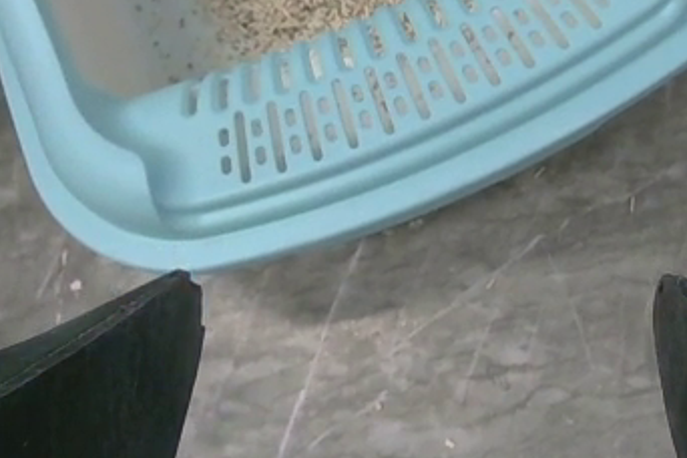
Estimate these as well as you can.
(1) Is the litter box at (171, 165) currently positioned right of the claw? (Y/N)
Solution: N
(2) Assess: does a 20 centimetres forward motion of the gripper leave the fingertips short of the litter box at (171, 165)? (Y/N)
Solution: N
